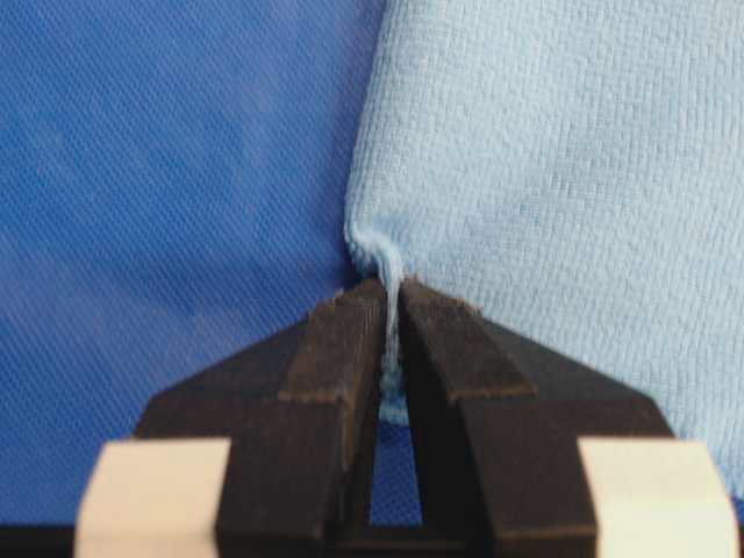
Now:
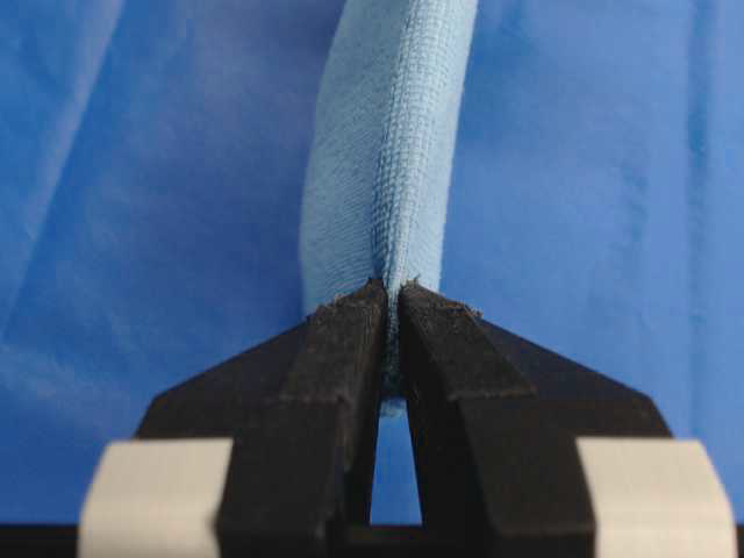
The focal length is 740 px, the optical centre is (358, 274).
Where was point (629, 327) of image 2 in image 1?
out of view
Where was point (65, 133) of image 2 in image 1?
out of view
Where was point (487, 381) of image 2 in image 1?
on the gripper
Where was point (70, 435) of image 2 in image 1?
out of view
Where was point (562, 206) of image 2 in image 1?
out of view
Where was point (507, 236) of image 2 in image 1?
out of view
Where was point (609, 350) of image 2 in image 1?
out of view
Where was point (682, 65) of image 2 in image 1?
out of view
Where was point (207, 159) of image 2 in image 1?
out of view
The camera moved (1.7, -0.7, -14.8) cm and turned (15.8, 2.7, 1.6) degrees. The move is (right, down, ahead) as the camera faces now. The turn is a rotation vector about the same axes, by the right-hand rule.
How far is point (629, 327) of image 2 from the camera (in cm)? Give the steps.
In image 1: out of view, so can't triangulate
Estimated depth ≈ 31.6 cm
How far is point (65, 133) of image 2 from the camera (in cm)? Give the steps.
In image 1: out of view, so can't triangulate
Estimated depth ≈ 32.7 cm
